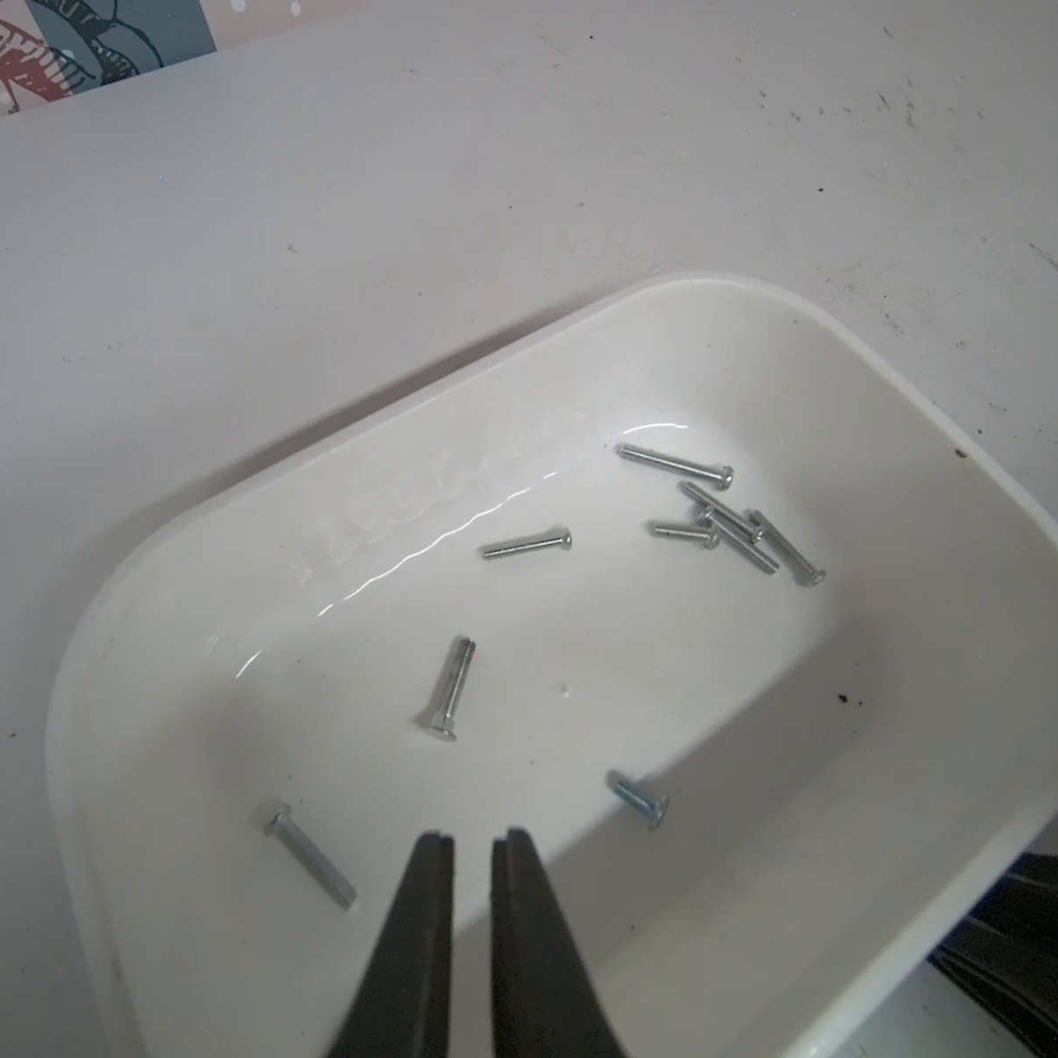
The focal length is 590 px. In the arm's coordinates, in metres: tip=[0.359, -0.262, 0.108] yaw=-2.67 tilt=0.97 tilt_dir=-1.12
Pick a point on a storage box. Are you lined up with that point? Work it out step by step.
Storage box: at (920, 439)
Where the gripper would land if lowered straight down: (467, 858)
Error right in the image ≈ 0.137 m
Error up in the image ≈ 0.104 m
Image right, in the arm's axes = (cos(yaw), sin(yaw)) = (cos(-2.67), sin(-2.67)) = (-0.891, -0.454)
Image up, in the arm's axes = (-sin(yaw), cos(yaw)) = (0.454, -0.891)
Move = error right * image right + error up * image up = 0.137 * (-0.891, -0.454) + 0.104 * (0.454, -0.891) = (-0.075, -0.155) m
Target = tip + move = (0.359, -0.262) + (-0.075, -0.155) = (0.284, -0.417) m
Length of the move = sqrt((-0.075)^2 + (-0.155)^2) = 0.172 m
Lined up (within 0.02 m)? 0.172 >= 0.02, so no
